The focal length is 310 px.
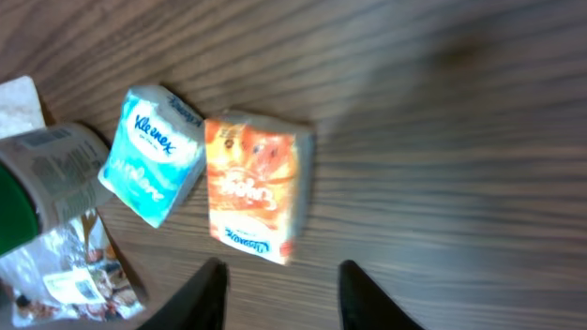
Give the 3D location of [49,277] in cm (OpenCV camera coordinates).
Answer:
(-22.0, 10.2, 27.0)

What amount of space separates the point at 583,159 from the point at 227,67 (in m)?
0.161

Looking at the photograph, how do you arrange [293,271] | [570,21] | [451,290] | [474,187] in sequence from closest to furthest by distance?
1. [570,21]
2. [474,187]
3. [451,290]
4. [293,271]

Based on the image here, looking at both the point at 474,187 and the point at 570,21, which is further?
the point at 474,187

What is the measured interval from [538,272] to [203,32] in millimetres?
201

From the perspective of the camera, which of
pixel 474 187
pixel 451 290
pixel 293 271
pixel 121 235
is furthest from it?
pixel 121 235

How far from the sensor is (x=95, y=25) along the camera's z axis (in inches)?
7.22

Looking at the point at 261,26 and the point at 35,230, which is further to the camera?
the point at 35,230

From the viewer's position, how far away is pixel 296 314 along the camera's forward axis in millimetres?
219

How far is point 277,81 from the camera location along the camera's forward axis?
0.153 meters

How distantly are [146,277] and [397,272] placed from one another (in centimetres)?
22.7

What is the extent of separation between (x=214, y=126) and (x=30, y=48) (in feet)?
0.580

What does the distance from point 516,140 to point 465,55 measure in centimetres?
4.1

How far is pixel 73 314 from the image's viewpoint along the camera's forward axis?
0.990ft

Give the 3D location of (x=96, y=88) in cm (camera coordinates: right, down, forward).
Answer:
(-13.5, -5.3, 20.5)

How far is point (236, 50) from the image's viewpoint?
0.507 feet

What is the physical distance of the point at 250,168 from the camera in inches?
5.89

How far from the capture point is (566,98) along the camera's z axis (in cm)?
11.2

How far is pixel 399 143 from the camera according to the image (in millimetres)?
142

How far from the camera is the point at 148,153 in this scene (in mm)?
164

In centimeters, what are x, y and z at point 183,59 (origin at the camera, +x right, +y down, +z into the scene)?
(-6.2, -5.9, 16.9)

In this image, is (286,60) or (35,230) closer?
(286,60)

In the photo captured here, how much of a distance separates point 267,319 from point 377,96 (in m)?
0.188
